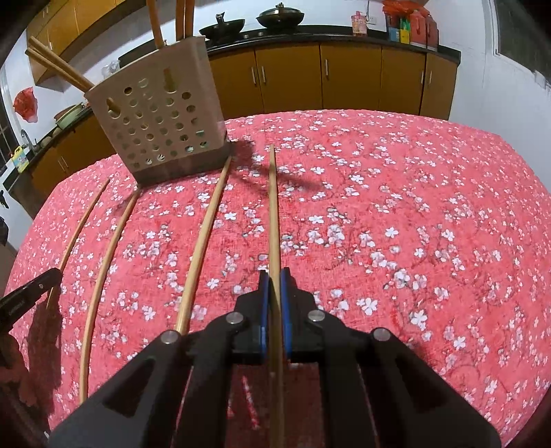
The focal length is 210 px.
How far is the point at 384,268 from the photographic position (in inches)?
4.95

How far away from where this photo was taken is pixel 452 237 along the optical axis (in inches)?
5.07

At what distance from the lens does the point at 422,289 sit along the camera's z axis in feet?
0.362

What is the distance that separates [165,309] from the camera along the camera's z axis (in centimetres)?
12.5

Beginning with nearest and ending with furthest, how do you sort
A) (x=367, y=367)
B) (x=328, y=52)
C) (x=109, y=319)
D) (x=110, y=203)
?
(x=367, y=367), (x=109, y=319), (x=110, y=203), (x=328, y=52)

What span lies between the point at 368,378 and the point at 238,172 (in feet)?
0.675

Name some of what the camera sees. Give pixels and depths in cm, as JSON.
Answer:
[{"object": "table", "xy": [413, 224], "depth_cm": 14.4}, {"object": "beige perforated utensil holder", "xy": [155, 117], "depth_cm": 16.5}]

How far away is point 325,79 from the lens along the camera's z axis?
3.474ft

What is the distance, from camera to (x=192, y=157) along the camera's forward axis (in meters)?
0.211

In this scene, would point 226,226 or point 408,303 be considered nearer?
point 408,303

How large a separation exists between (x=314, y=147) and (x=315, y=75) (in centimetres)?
117.5

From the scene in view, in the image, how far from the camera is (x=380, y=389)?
0.151 ft

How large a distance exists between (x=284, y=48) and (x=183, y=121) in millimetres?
1175

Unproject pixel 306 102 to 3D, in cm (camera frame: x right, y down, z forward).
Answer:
(20.2, -78.3, 118.6)

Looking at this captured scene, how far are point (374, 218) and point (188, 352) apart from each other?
0.151m

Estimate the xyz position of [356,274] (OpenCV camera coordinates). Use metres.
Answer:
(0.053, 0.032, 0.127)

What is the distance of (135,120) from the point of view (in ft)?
0.528

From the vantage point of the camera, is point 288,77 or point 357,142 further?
point 288,77
